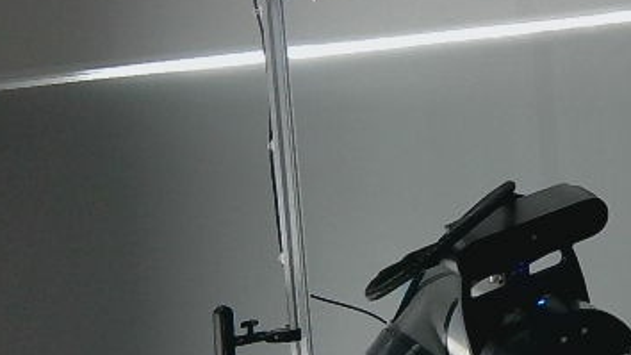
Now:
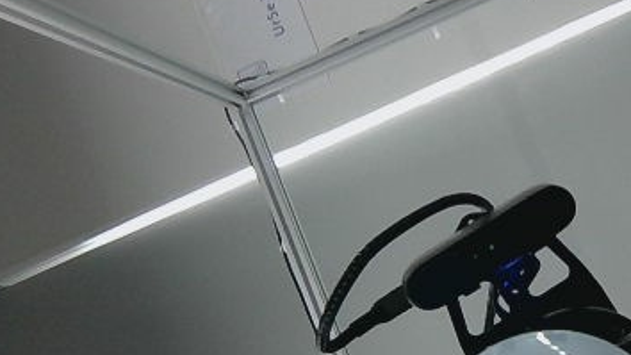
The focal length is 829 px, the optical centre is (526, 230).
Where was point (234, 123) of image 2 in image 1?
[258, 8]
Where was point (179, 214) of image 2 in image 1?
[179, 74]
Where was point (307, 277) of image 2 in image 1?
[287, 180]
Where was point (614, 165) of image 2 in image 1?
[618, 160]
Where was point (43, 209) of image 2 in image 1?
[46, 27]
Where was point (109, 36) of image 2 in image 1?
out of view
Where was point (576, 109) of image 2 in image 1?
[599, 94]
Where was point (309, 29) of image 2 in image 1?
out of view
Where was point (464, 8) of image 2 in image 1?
out of view
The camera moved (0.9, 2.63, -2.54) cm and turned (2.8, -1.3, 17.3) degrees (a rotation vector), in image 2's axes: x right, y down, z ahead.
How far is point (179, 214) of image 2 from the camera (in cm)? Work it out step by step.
Same point in image 1: (179, 74)
Lens distortion: small
With the camera's turn undone = (179, 74) rotated by (-2.8, 1.3, -17.3) degrees = (178, 222)
Shift in y = 222 - 214 = 8 px, too small to triangulate
Estimated depth ≈ 272.6 cm
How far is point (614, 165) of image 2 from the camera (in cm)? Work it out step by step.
Same point in image 1: (618, 160)
Lens distortion: small
With the camera's turn undone = (618, 160) rotated by (-2.8, 1.3, -17.3) degrees = (618, 173)
Shift in y = 173 - 165 = 8 px, too small to triangulate
Estimated depth ≈ 248.0 cm
